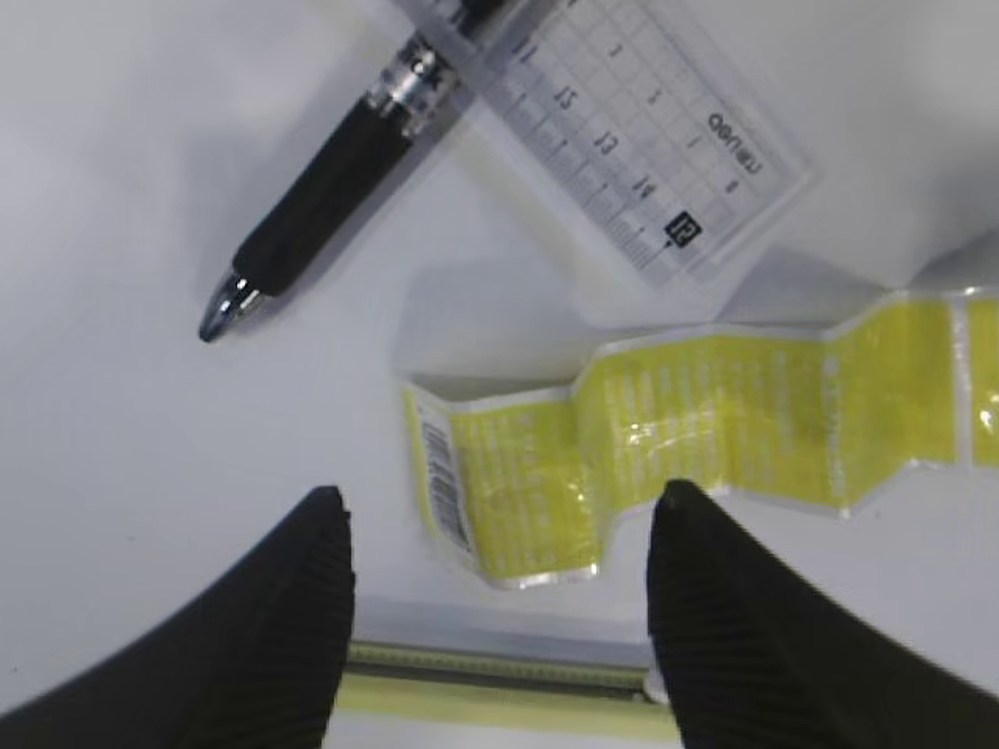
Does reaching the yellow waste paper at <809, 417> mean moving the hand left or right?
right
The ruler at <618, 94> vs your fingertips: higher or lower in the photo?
higher
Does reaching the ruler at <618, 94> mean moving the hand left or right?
right
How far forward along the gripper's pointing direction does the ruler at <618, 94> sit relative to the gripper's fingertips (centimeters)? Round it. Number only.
3
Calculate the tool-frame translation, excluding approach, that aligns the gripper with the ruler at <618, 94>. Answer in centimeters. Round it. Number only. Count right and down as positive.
(2, -6)
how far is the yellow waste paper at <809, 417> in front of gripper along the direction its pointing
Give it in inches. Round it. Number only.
1
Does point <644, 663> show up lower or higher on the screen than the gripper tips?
lower
